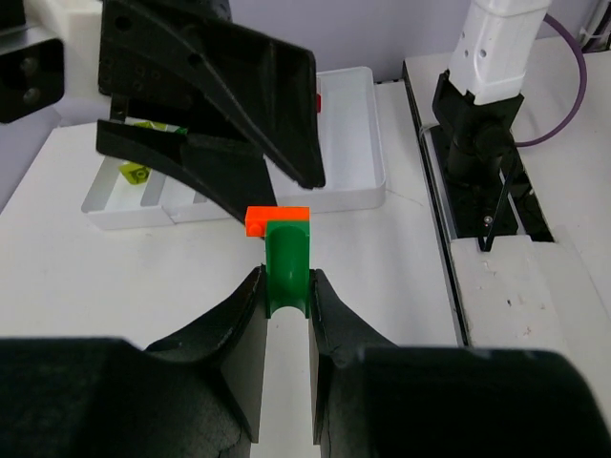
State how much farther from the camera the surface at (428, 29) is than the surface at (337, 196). Along the viewing axis, the surface at (428, 29) lies beyond the surface at (337, 196) by 140 mm.
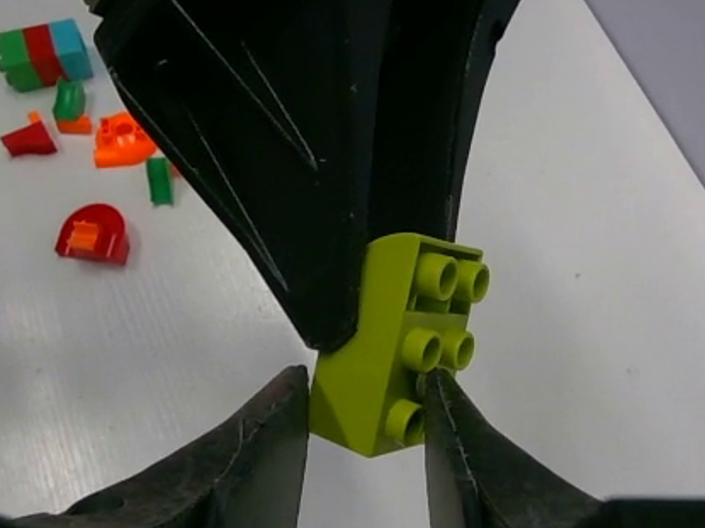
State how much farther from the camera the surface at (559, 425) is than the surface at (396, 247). Along the viewing axis, the surface at (559, 425) lies beyond the surface at (396, 247) by 320 mm.
